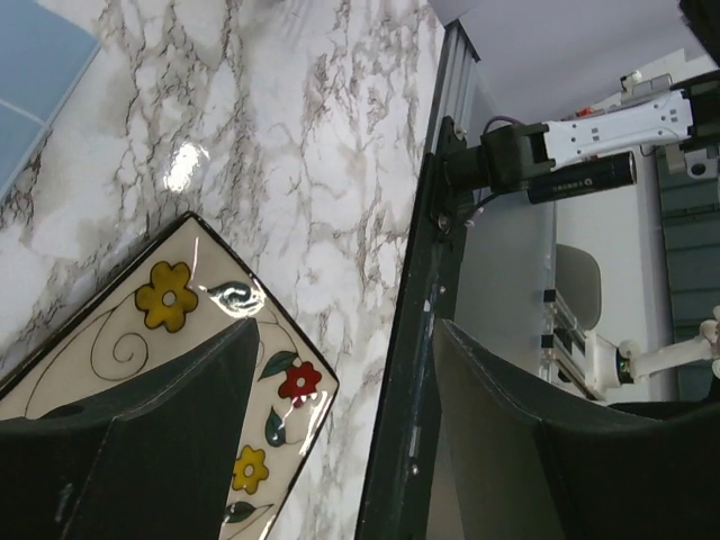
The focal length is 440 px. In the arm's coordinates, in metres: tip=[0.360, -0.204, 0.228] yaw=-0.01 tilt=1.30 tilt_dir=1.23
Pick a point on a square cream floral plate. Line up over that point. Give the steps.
Square cream floral plate: at (186, 287)
Spot straight below the gripper: (117, 360)
Offset right in the image ≈ 0.039 m
Offset up in the image ≈ 0.053 m
Image right, in the arm's axes = (cos(yaw), sin(yaw)) = (cos(-0.01), sin(-0.01)) = (1.000, -0.010)
Image up, in the arm's axes = (-sin(yaw), cos(yaw)) = (0.010, 1.000)
Move = offset right * image right + offset up * image up = 0.039 * (1.000, -0.010) + 0.053 * (0.010, 1.000) = (0.040, 0.053) m
Target = tip + move = (0.360, -0.204) + (0.040, 0.053) = (0.400, -0.151) m
Distance to move = sqrt(0.040^2 + 0.053^2) = 0.066 m
Already lined up (within 0.02 m)? 0.066 >= 0.02, so no
